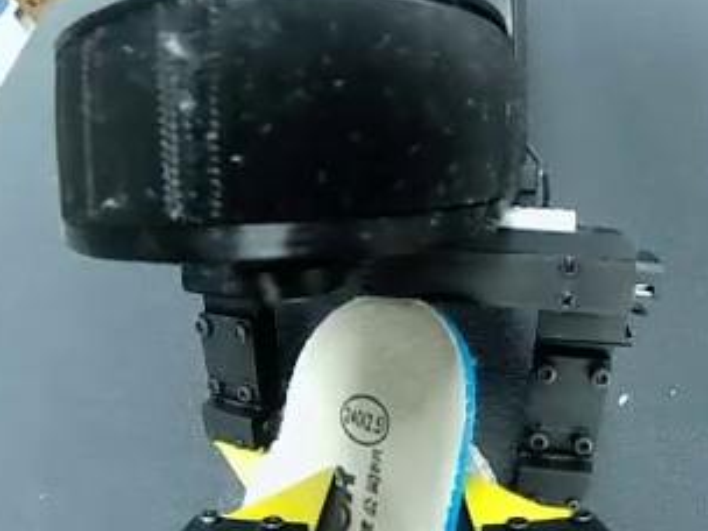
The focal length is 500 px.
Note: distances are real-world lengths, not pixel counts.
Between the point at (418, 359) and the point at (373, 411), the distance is 17 millimeters.
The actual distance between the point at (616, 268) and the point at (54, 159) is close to 339 millimeters.
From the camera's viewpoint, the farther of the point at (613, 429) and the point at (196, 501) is the point at (196, 501).
